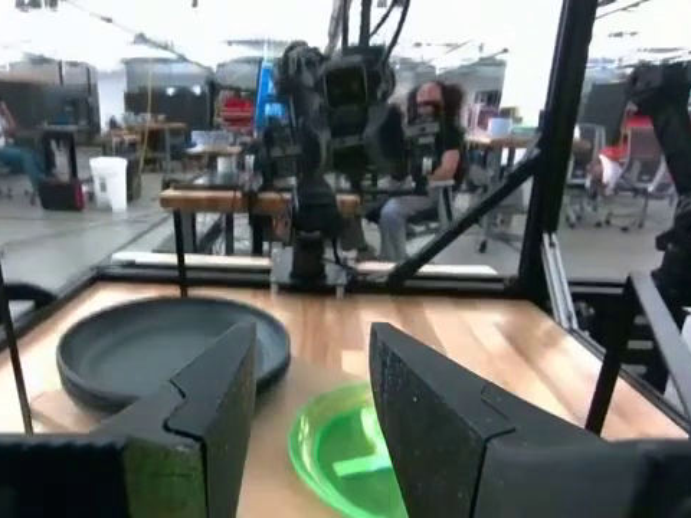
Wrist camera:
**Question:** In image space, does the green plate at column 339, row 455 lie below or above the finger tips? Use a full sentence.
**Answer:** In the photo, the green plate at column 339, row 455 is below the finger tips.

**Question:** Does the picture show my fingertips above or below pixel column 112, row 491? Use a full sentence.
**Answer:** In the picture, the fingertips are above pixel column 112, row 491.

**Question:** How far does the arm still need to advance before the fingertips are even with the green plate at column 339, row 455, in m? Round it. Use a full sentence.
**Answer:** Counting only the direction the gripper points, the green plate at column 339, row 455 is ahead of the jaw tips by 0.17m.

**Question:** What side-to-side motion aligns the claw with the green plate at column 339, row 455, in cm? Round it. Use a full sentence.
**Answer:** I need to move sideways to line up with the green plate at column 339, row 455, and the move is 3cm right.

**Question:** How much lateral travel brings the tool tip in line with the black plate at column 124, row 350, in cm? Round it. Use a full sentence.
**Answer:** The arm's lateral step to align the jaws with the black plate at column 124, row 350 is 16cm left.

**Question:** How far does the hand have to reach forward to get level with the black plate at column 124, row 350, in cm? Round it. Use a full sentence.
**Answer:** Projected onto the approach axis, the distance from the fingertips to the black plate at column 124, row 350 comes to 31cm.

